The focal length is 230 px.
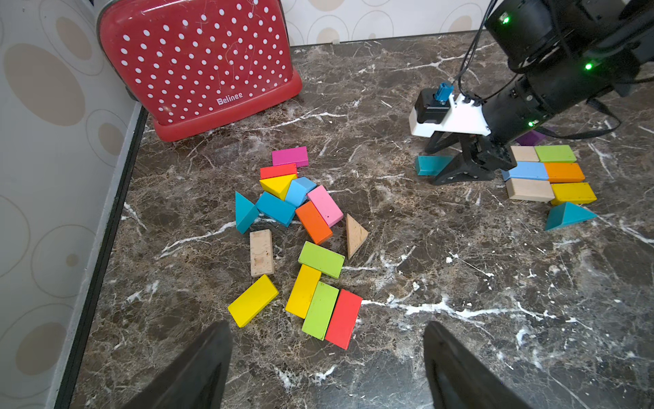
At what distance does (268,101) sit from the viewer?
426 millimetres

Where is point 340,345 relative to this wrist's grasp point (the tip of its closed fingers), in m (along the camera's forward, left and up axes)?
(0.181, -0.020, -0.110)

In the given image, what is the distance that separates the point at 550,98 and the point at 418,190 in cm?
18.0

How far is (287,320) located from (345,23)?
604 mm

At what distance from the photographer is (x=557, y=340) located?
11.34 inches

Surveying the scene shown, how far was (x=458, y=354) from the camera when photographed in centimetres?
7.3

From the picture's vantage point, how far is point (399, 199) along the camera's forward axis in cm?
36.9

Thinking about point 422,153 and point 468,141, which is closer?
point 468,141

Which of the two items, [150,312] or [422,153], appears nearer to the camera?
[150,312]

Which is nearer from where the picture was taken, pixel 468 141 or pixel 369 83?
pixel 468 141

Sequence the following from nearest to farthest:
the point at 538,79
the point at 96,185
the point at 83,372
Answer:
the point at 538,79 → the point at 83,372 → the point at 96,185

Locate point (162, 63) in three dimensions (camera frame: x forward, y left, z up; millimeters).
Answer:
(315, 224, 183)

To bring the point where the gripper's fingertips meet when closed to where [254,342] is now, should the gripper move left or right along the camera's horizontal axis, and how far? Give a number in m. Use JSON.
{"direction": "left", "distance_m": 0.090}

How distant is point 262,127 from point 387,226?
0.285 metres

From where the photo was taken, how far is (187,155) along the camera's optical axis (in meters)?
0.413

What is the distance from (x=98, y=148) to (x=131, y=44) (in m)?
0.239

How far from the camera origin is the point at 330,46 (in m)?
0.530

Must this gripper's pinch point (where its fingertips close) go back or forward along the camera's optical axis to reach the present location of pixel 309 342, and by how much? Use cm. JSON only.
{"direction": "forward", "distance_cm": 19.6}

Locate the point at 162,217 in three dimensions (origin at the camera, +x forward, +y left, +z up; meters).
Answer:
(0.365, 0.258, -0.020)

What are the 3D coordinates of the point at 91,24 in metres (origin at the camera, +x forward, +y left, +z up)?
(0.435, 0.446, 0.323)

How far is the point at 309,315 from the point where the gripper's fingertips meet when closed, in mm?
212

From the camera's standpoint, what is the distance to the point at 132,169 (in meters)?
0.413

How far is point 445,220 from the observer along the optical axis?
35.4 centimetres

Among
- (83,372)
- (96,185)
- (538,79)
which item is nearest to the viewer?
(538,79)

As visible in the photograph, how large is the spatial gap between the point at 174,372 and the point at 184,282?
30.5 centimetres

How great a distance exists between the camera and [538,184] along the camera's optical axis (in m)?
0.362

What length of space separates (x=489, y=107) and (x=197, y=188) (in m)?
0.440
